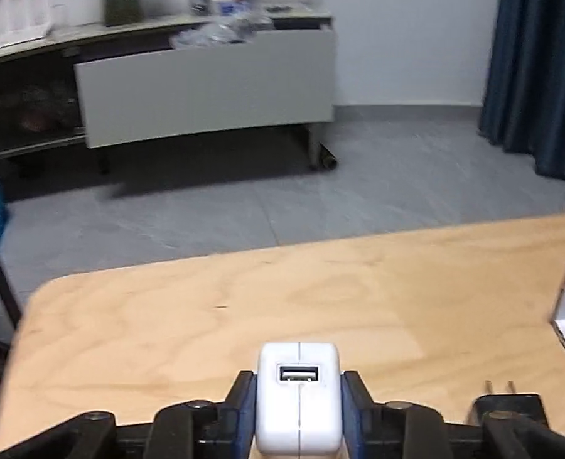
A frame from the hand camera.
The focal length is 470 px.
[request] Who is nearer to the camera, the worktop located at [363, 287] or the white charger located at [299, 413]? Use a full sentence.
[reply] In this photo, of the worktop located at [363, 287] and the white charger located at [299, 413], the one closer to the camera is the white charger.
[request] Can you estimate how far the white charger located at [299, 413] is from the worktop located at [363, 287] in mm? Use a full sentence.
[reply] distance from the worktop located at [363, 287] to the white charger located at [299, 413] is roughly 171 mm
[request] Between point [428, 76] and point [550, 106], which is nearer the lens? Use a full sentence.
[reply] In the comparison between point [550, 106] and point [428, 76], the closer to the camera is point [550, 106].
[request] Is the distance from the camera to point [392, 127] smaller than the distance from the camera to point [531, 324]?
[reply] No
